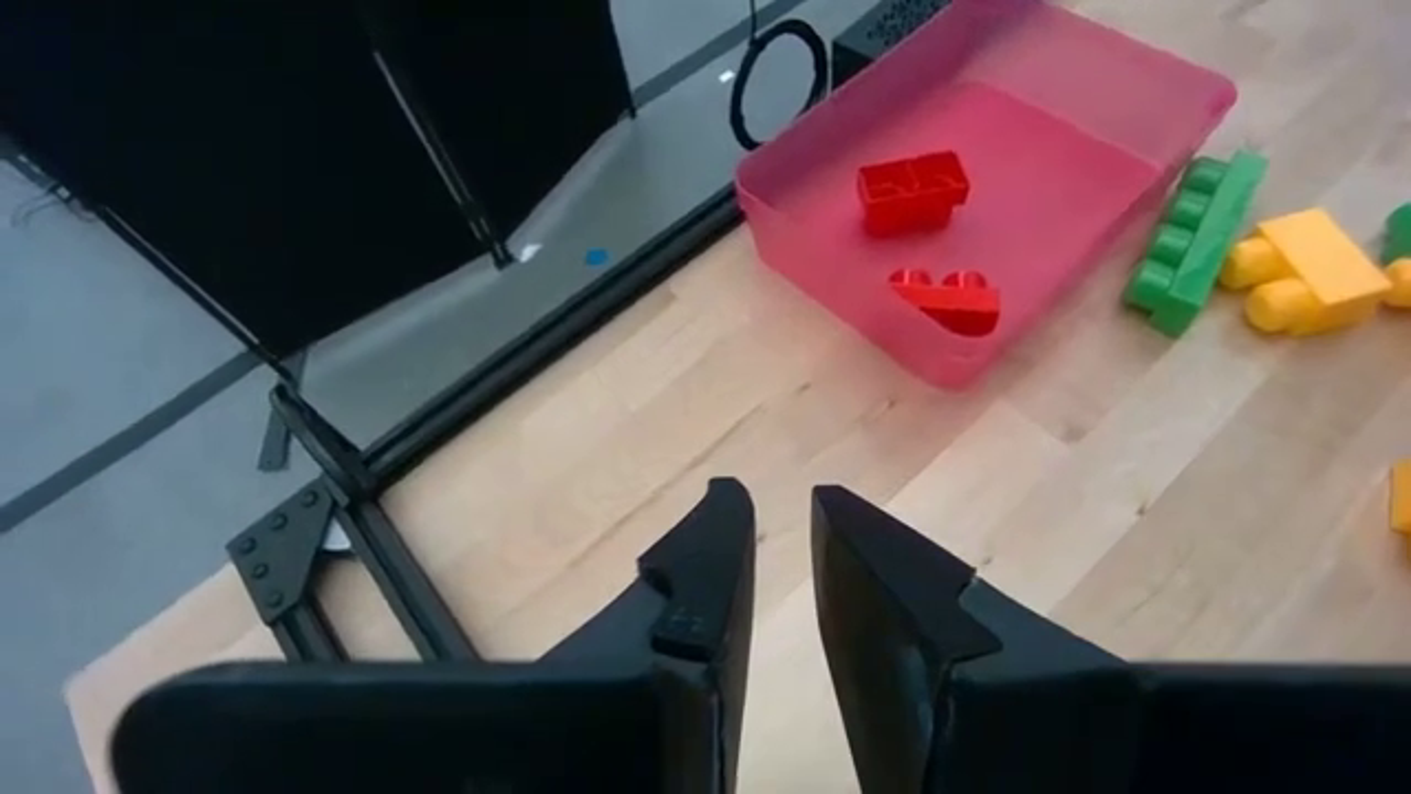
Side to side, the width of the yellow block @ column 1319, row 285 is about 6.9 centimeters.
